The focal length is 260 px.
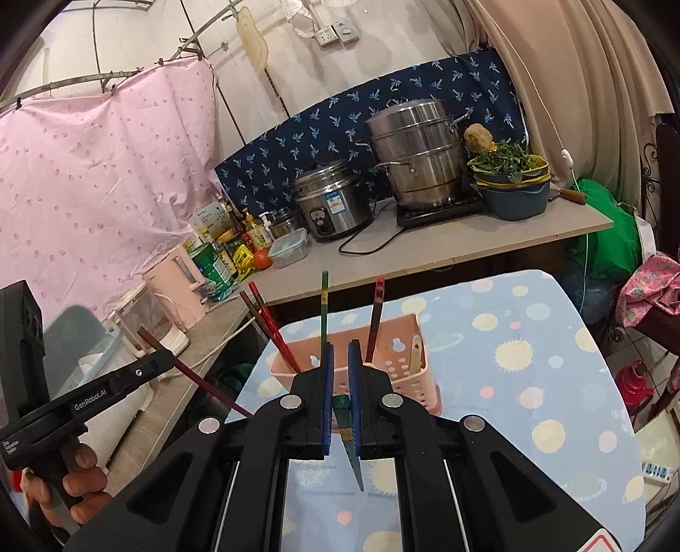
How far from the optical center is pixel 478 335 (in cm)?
39.4

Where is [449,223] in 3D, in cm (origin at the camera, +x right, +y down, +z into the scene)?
(31.7, -18.2, 71.6)

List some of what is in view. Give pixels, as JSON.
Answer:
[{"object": "green chopstick", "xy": [349, 438]}]

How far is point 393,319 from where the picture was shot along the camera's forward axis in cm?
30.2

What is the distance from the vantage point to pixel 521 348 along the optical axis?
1.076 ft

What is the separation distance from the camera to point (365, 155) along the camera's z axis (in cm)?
101.0

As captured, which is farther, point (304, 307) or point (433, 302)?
point (304, 307)

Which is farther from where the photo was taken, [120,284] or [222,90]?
[222,90]

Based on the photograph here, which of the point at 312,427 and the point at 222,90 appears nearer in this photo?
the point at 312,427

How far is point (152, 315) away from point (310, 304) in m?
0.581

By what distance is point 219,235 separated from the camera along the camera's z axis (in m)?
1.164

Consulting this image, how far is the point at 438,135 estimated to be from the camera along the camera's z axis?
0.609 metres

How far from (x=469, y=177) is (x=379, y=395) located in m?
0.830

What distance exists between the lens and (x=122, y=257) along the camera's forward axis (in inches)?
26.74

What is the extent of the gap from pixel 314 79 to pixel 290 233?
0.747 m

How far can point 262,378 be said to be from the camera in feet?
1.748

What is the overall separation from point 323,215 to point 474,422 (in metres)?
0.880

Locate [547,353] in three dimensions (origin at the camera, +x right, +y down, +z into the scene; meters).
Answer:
(0.305, 0.101, 0.295)
